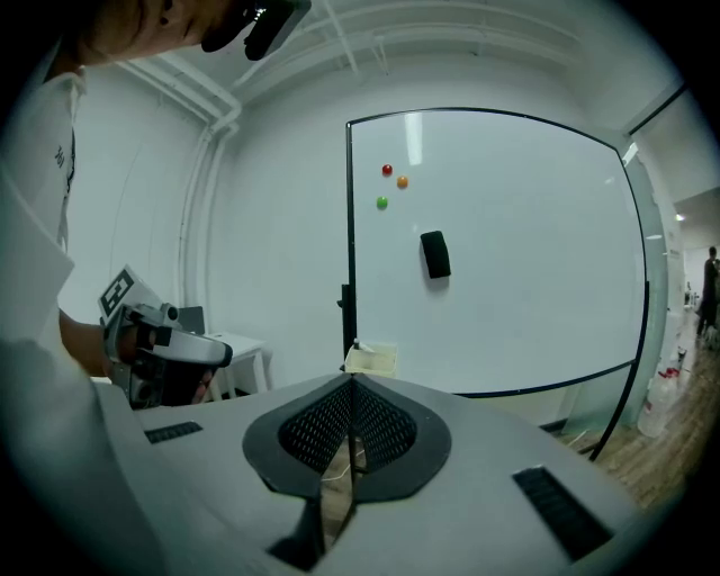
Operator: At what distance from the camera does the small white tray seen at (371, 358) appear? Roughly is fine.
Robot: In camera coordinates, the small white tray seen at (371, 358) has a depth of 423 millimeters.
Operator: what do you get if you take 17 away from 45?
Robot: 28
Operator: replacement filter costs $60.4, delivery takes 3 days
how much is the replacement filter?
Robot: $60.4
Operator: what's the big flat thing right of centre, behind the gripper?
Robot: a whiteboard
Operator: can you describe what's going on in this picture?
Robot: it's a fisheye view of a bright white room with a framed whiteboard that has a few small round coloured things and a dark object stuck on it. a person in a white top is on the left, holding a grey and black device. a grey gripper sits along the bottom of the view, and another person stands far off on the right.
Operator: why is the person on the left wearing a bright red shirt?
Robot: the shirt isn't red, it's white.
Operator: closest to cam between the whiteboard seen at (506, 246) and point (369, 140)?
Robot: Out of the whiteboard seen at (506, 246) and point (369, 140), closest to the camera is the whiteboard seen at (506, 246).
